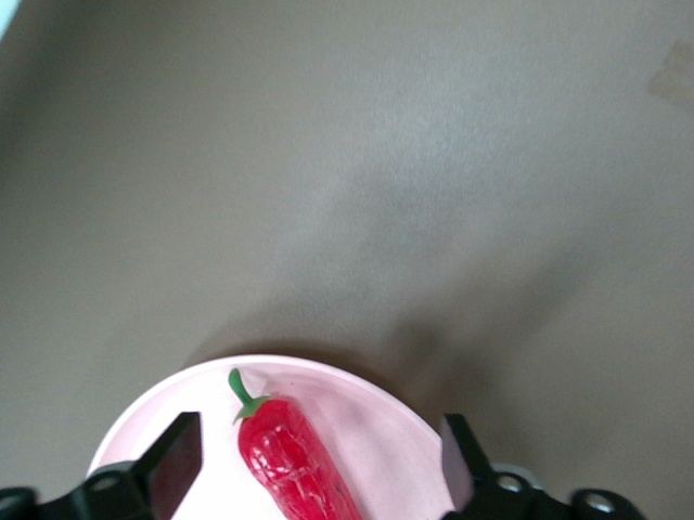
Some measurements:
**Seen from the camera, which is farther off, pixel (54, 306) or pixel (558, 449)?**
pixel (54, 306)

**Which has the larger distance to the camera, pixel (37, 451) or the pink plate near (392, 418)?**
pixel (37, 451)

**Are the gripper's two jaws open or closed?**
The gripper's jaws are open, with a wide gap between them.

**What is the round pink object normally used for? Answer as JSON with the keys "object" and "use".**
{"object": "plate", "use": "holding or serving food"}

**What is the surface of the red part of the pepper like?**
Shiny and wrinkled

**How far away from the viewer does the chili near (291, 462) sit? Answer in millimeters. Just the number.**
182

